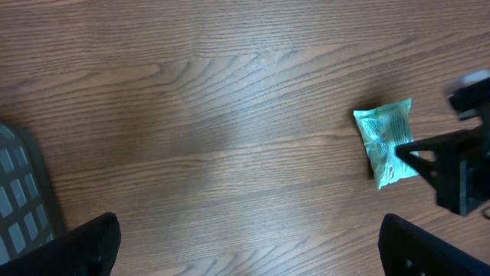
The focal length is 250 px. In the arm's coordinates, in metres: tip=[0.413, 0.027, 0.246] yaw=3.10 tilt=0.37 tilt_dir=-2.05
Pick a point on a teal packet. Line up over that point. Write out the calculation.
Teal packet: at (381, 122)
Where the gripper would land: (215, 140)
Gap right in the picture ~ 0.243 m
Gap up in the picture ~ 0.027 m
Picture right, in the arm's axes = (cos(yaw), sin(yaw)) = (cos(3.10), sin(3.10)) = (-0.999, 0.042)
Picture up, in the arm's axes = (-sin(yaw), cos(yaw)) = (-0.042, -0.999)
Move = gap right * picture right + gap up * picture up = 0.243 * (-0.999, 0.042) + 0.027 * (-0.042, -0.999) = (-0.244, -0.017) m
New position = tip + move = (0.413, 0.027) + (-0.244, -0.017) = (0.169, 0.010) m
Distance to move = sqrt((-0.244)**2 + (-0.017)**2) = 0.245 m
Lined up before moving (within 0.02 m)? 0.245 >= 0.02, so no
